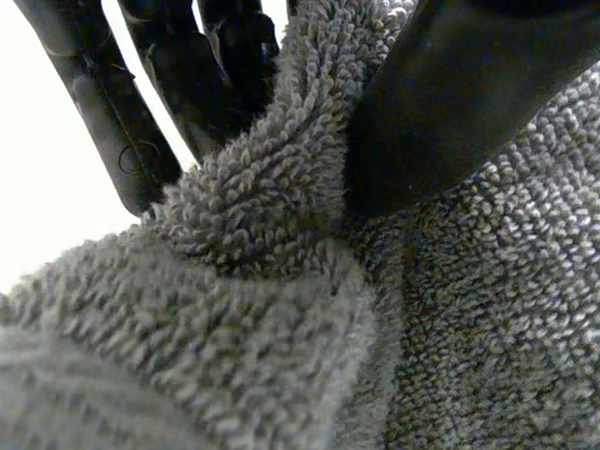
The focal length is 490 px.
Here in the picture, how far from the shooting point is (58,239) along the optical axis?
0.597 metres

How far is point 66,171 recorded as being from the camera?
2.006ft

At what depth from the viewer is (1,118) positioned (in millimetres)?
594

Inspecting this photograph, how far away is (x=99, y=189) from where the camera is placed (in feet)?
2.054

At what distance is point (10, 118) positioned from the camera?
59.8 centimetres

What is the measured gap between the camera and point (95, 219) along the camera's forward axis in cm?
61.8
